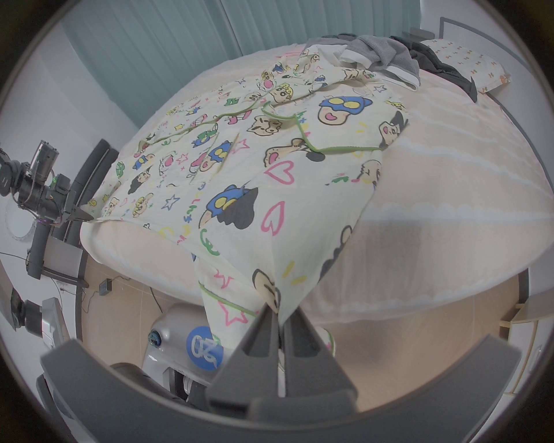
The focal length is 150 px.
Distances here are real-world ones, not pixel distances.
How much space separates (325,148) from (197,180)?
0.139 meters

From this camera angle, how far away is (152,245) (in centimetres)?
14.5

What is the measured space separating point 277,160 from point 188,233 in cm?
9.8

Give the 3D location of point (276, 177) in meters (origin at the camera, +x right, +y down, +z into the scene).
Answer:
(0.000, -0.034, 0.112)

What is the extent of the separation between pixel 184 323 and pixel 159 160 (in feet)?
1.153

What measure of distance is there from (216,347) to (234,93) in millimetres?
553

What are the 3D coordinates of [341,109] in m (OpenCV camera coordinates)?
(0.065, -0.112, 0.120)

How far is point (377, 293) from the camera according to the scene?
0.303ft

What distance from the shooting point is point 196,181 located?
15.5 cm

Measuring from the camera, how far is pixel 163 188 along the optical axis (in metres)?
0.172

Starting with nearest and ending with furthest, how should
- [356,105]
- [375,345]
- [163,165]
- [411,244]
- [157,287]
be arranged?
[411,244], [356,105], [157,287], [163,165], [375,345]

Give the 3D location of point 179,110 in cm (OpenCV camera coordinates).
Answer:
(-28.7, -32.7, 32.6)

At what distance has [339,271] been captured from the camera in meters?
0.098

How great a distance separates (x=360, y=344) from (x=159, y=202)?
61.4 centimetres

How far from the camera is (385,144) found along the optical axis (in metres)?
0.117

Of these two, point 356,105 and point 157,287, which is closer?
point 356,105

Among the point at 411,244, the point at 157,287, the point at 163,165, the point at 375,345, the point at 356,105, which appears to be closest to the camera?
the point at 411,244

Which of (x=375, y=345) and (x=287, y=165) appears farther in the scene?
(x=375, y=345)

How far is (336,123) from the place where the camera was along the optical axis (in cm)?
12.2

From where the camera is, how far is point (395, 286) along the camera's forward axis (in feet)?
0.292

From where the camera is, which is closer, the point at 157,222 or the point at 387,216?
the point at 387,216

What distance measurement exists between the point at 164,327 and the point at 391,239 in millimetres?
475

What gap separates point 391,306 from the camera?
0.090 meters
